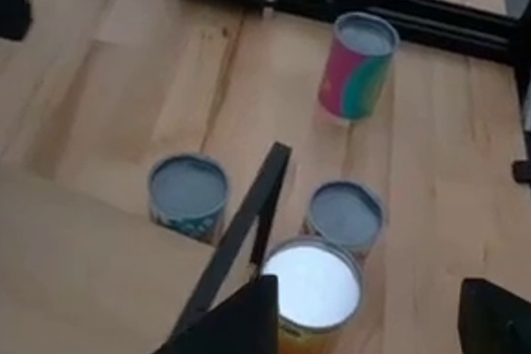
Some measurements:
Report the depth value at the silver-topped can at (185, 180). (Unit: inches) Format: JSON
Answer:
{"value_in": 18.6}
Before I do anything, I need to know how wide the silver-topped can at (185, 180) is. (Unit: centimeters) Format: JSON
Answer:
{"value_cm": 6.1}
